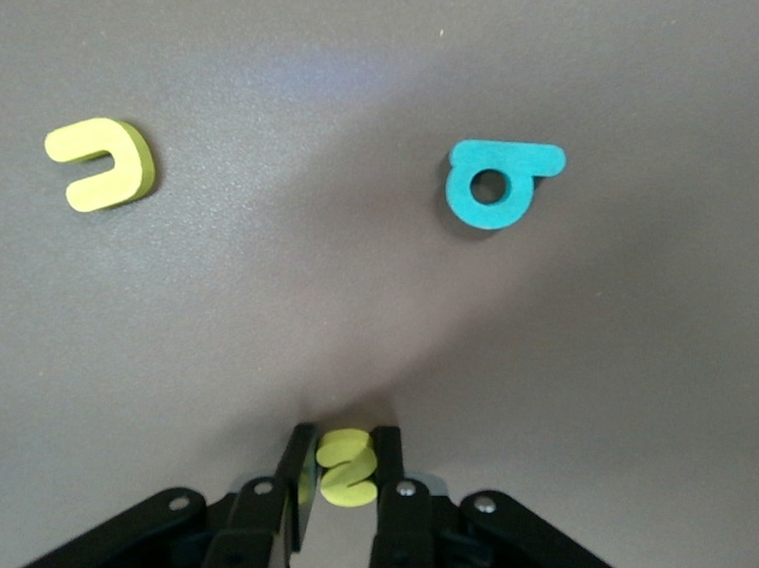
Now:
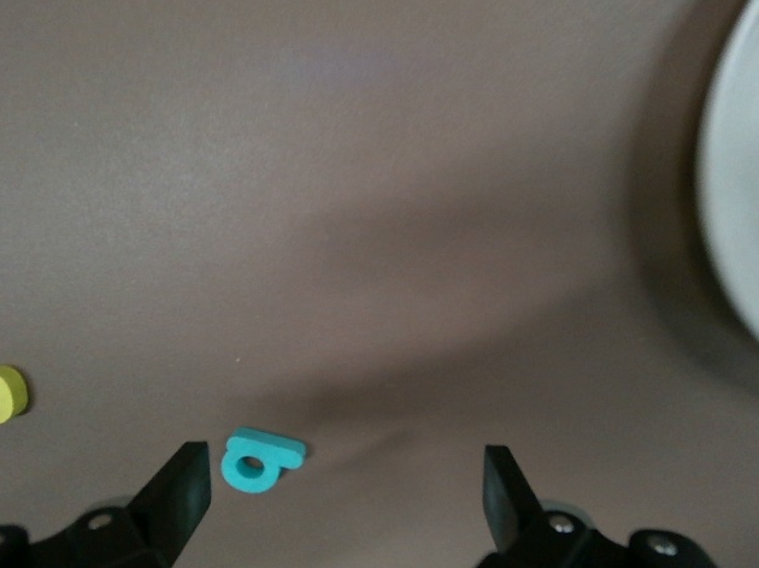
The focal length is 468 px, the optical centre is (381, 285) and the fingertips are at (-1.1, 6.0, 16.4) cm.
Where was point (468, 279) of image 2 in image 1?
out of view
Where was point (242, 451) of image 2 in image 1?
[476, 163]
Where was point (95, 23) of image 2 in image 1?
out of view
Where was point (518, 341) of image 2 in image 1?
out of view
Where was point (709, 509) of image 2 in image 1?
out of view
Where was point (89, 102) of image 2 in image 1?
out of view
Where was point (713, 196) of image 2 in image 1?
out of view
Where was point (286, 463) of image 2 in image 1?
[542, 169]
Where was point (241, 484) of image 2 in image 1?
[480, 216]
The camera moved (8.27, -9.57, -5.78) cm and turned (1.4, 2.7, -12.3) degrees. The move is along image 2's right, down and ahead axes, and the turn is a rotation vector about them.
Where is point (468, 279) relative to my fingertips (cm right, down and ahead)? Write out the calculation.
Match in image 1: out of view, so can't triangulate
Estimated depth ≈ 18.5 cm
Right of the camera = (x − centre x) × depth / focal length = (468 − 381) × 18.5 / 468 = 3.4 cm
Down from the camera = (y − centre y) × depth / focal length = (279 − 285) × 18.5 / 468 = -0.2 cm
Offset = (right, down, depth) − fingertips = (3.4, -0.2, 18.5) − (-1.1, 6.0, 16.4) = (4.5, -6.2, 2.1) cm
Is that point where the fingertips would close? no
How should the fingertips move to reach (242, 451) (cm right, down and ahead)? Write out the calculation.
Match in image 1: (476, 163)
Lens distortion: small
With the camera's turn undone = (476, 163) rotated by (-1.4, -2.7, 12.3) degrees = (475, 196)
Parallax in y = 196 − 451 = -255 px
Pixels from centre = 196 − 285 = -89 px
Depth = (focal length × move down − pixels from centre × move ahead) / parallax = (468 × (-9.57) − (-89) × (-5.78)) / (-255) = (-4478.76 − 514.42) / (-255) = -4993.18 / (-255) = 19.6 cm
Right of the camera = (x − centre x) × depth / focal length = (242 − 381) × 19.6 / 468 = -5.8 cm
Down from the camera = (y − centre y) × depth / focal length = (451 − 285) × 19.6 / 468 = 7.0 cm
Offset = (right, down, depth) − fingertips = (-5.8, 7.0, 19.6) − (-1.1, 6.0, 16.4) = (-4.7, 1.0, 3.2) cm
Is that point where the fingertips would close? no
